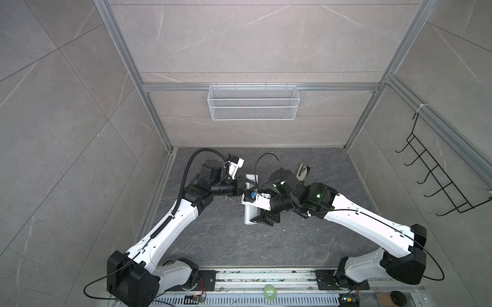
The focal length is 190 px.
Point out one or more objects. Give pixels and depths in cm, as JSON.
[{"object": "aluminium mounting rail", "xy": [243, 282], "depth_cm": 76.0}, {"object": "small white bent wire", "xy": [225, 198], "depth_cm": 98.8}, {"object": "green circuit board", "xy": [344, 300], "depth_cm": 72.3}]
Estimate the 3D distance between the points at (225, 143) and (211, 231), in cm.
58.9
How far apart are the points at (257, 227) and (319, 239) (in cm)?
29.0
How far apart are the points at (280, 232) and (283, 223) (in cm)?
4.6
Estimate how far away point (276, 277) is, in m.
0.77
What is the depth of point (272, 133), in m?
1.18
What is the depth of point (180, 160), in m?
1.17
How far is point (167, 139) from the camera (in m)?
1.19
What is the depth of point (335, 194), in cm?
47.4
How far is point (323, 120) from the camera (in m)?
1.10
